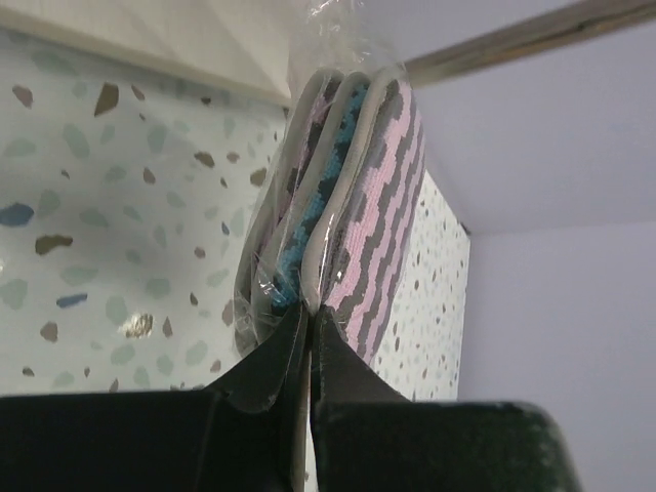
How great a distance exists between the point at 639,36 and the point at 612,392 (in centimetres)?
55.2

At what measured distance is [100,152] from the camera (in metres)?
0.245

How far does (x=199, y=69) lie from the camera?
232 millimetres

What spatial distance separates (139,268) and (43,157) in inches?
3.27

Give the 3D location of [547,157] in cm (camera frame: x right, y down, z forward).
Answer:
(35.8, -15.4, 66.6)

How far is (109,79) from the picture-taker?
25.2 cm

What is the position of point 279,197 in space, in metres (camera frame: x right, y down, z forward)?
(-0.021, -0.020, 0.155)

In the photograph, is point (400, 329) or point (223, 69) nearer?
point (223, 69)

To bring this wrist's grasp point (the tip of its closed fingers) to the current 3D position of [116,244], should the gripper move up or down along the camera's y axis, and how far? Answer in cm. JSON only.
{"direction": "up", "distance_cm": 2.7}

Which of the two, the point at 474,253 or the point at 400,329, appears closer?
the point at 400,329

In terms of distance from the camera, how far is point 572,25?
259mm

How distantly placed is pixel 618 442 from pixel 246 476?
2.664 feet

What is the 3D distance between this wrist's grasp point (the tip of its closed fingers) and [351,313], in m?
0.015

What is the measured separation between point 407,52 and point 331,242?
19.35 inches

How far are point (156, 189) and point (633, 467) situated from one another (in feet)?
2.580

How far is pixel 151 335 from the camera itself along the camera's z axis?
26.5cm

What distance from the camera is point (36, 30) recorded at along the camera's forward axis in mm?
167

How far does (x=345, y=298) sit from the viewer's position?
150 mm

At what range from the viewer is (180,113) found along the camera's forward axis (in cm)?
29.4

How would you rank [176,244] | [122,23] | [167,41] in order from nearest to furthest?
[122,23] → [167,41] → [176,244]

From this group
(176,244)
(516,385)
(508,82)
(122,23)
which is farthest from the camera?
(516,385)

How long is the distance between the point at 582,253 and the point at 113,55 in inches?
34.28

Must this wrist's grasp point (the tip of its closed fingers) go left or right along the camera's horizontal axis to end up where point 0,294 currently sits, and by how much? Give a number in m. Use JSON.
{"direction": "left", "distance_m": 0.161}

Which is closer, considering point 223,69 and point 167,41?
point 167,41

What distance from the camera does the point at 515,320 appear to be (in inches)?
31.95

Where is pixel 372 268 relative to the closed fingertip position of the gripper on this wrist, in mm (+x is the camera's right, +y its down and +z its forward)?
(23, -17, 10)

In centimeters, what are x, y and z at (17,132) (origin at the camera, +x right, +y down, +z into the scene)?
(-16.8, -6.2, 21.0)
